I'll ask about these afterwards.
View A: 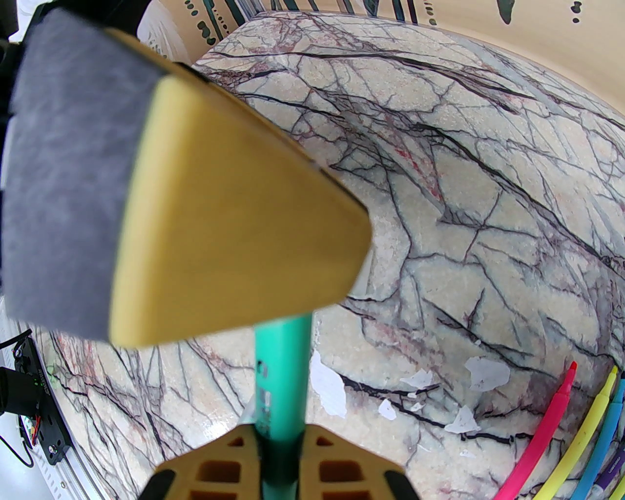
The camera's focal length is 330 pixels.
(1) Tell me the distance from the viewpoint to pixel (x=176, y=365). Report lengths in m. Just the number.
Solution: 0.267
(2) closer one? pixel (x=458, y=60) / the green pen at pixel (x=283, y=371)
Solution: green pen at pixel (x=283, y=371)
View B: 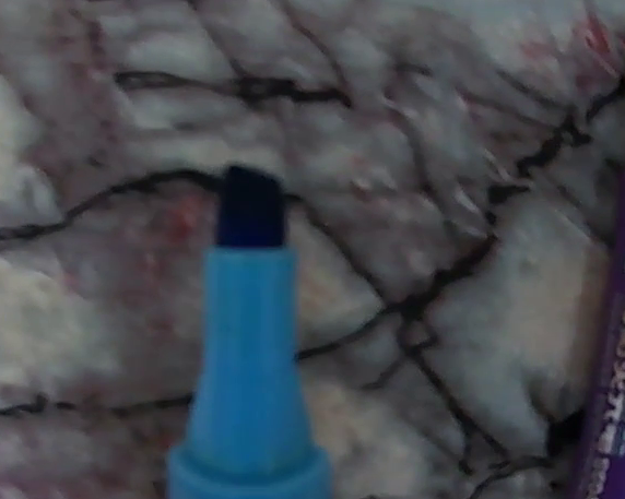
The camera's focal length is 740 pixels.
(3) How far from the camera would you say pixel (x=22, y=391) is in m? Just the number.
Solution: 0.109
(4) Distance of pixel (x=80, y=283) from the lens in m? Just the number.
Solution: 0.111
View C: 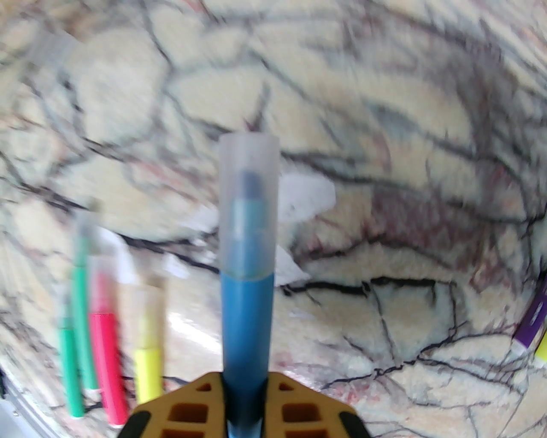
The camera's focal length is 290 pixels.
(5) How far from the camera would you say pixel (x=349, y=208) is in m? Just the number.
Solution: 0.129
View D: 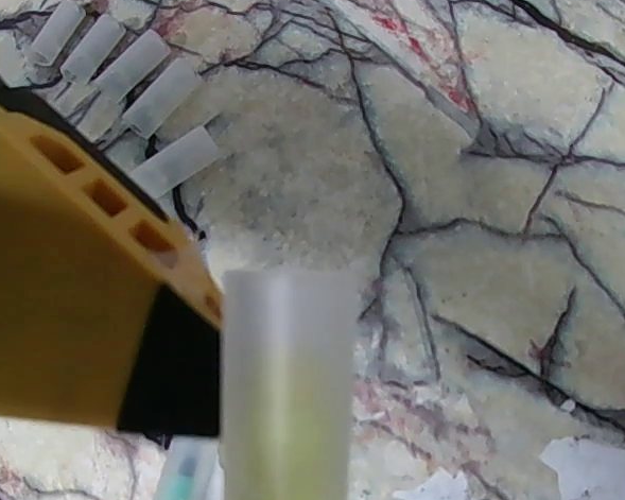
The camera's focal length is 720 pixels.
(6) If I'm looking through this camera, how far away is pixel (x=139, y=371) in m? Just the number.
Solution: 0.112
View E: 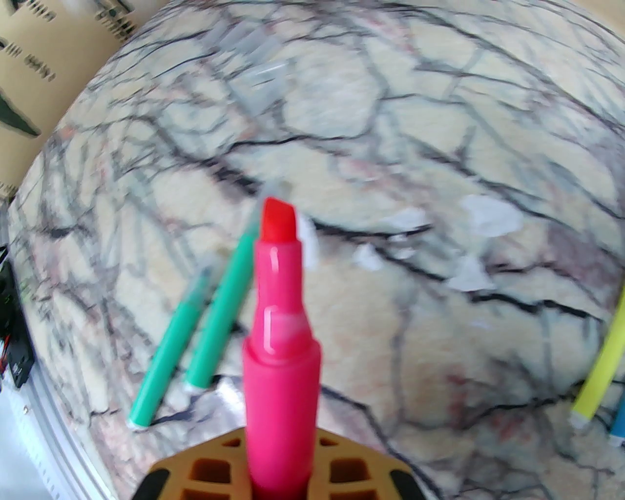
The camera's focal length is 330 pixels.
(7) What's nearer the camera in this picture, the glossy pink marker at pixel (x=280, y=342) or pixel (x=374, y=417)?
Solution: glossy pink marker at pixel (x=280, y=342)
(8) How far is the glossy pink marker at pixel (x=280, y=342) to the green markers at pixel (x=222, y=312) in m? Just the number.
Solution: 0.134
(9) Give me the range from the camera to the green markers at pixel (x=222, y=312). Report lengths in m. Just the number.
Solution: 0.178
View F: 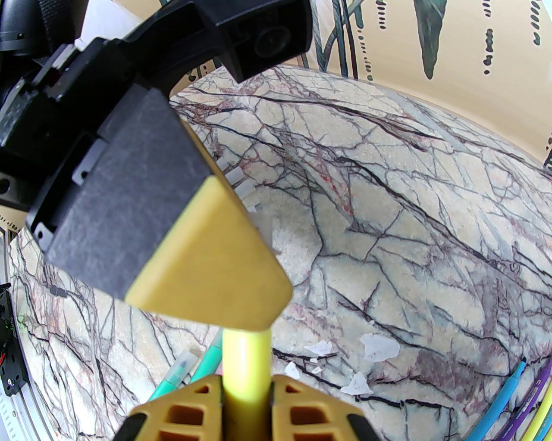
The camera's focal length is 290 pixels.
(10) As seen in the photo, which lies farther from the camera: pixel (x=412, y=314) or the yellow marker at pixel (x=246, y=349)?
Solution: pixel (x=412, y=314)
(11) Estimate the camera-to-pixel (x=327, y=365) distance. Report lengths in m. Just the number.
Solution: 0.207
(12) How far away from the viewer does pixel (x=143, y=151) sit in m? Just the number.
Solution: 0.064
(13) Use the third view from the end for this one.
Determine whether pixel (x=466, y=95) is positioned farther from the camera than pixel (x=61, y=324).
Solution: yes
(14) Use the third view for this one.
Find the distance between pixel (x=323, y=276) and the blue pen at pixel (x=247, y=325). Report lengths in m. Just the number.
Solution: 0.070
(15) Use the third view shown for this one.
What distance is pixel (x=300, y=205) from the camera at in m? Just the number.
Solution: 0.135
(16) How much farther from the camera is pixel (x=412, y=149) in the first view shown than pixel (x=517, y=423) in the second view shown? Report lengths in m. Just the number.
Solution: 0.147
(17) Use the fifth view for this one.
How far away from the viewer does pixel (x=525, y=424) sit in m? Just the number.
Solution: 0.108
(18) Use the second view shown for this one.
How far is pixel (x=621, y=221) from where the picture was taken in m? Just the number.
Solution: 0.123
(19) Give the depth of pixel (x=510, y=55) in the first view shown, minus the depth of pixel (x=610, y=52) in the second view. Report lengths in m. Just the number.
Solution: 0.142
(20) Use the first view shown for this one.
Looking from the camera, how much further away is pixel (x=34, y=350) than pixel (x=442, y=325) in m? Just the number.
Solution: 0.151
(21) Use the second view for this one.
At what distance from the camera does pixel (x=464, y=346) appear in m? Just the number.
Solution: 0.121
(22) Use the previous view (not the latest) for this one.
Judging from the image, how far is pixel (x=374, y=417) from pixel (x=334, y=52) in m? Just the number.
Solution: 0.256
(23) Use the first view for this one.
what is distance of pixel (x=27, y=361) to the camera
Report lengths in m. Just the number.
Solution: 0.344
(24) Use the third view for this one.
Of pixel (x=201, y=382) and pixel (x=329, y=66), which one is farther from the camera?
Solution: pixel (x=329, y=66)
